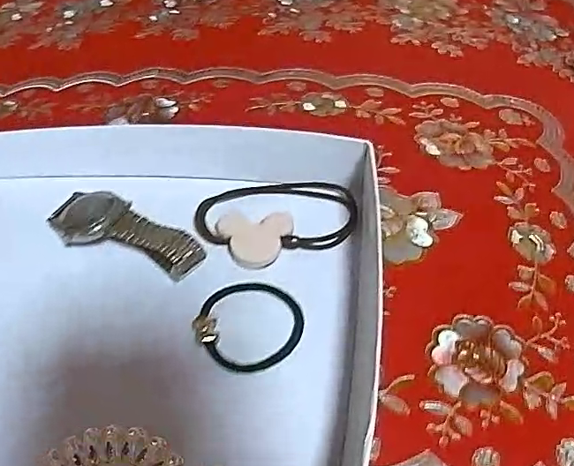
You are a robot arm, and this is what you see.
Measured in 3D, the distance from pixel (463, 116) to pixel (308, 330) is 19.7 centimeters.
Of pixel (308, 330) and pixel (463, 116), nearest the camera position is pixel (308, 330).
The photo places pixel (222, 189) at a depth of 29.2 centimeters.
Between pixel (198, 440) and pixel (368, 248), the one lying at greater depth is pixel (368, 248).
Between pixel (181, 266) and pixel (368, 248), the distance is 8.5 centimeters.
